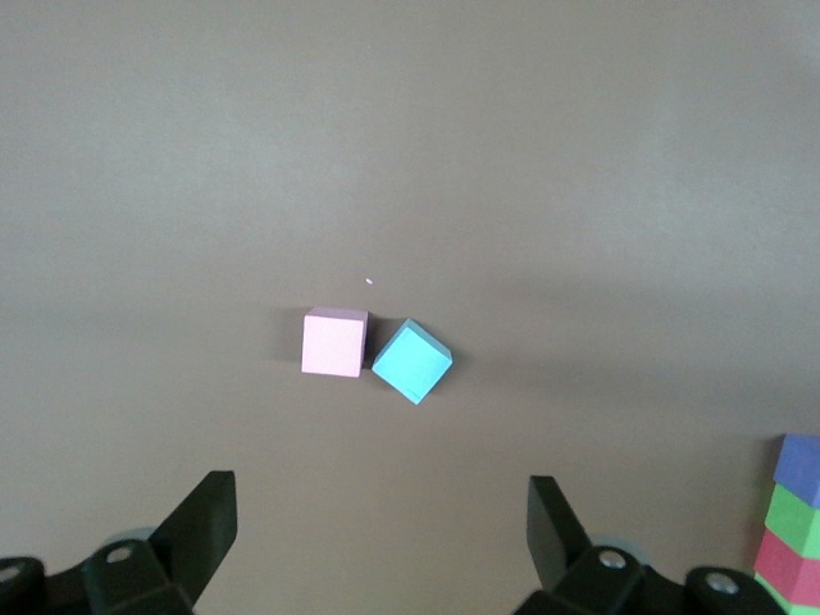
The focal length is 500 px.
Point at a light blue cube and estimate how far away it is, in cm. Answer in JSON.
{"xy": [414, 359], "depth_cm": 51.6}
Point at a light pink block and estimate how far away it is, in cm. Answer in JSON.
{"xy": [335, 332], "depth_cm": 51.7}
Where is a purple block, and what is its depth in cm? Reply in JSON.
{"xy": [798, 467], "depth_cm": 57.7}
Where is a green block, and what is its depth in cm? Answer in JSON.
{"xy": [792, 519], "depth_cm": 57.6}
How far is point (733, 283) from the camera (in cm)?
56.5
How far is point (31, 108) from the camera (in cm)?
52.3
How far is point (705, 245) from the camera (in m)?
0.558
